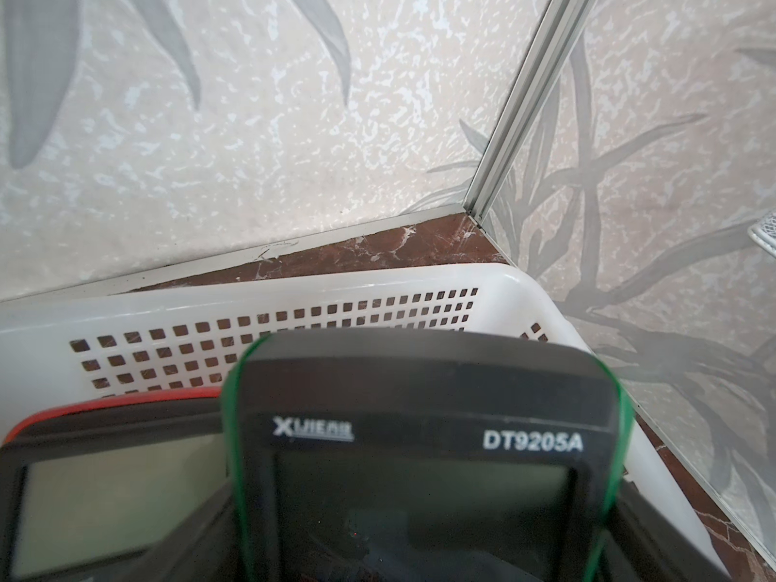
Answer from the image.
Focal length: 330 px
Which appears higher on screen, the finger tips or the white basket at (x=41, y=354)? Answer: the white basket at (x=41, y=354)
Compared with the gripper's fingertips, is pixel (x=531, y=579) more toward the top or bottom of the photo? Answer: bottom
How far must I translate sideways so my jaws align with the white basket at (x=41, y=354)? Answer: left: 183 millimeters
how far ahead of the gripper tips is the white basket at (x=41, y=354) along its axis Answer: 65 millimeters
